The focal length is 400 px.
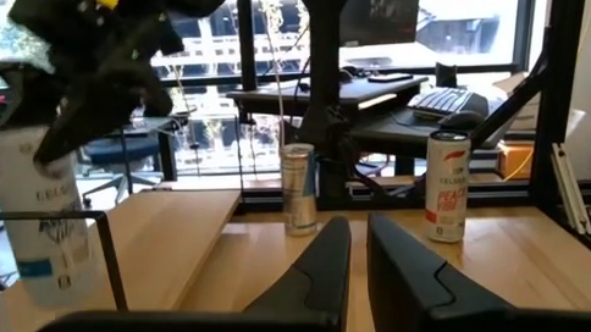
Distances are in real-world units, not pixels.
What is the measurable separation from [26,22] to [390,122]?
2.870ft

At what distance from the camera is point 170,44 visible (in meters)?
0.447

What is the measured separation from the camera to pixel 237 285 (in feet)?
1.609

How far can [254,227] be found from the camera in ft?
2.111

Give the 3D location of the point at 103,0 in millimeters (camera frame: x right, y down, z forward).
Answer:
(-179, -154, 373)

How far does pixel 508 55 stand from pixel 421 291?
12.445 feet

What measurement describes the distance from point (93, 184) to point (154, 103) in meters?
2.983

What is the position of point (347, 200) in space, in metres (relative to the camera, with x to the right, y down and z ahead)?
(0.091, 0.061, 0.689)

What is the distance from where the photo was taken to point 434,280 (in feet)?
0.223

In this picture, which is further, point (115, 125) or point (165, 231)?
point (165, 231)

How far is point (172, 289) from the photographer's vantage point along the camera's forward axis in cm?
41.3

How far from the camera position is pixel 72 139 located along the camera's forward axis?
12.81 inches

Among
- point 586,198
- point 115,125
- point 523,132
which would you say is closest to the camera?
point 115,125

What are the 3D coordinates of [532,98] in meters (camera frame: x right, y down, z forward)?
(0.415, -0.118, 0.668)

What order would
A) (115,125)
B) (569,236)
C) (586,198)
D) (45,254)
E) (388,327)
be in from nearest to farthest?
(388,327), (45,254), (115,125), (569,236), (586,198)

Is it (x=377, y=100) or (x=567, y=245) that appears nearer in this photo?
(x=567, y=245)

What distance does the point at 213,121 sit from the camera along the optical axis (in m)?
3.273

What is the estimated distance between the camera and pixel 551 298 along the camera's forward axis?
0.427m

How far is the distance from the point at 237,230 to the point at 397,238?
1.859ft

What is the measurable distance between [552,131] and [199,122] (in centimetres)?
294.5

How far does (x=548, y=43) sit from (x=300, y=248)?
0.498 meters

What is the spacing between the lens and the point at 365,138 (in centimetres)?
97.4
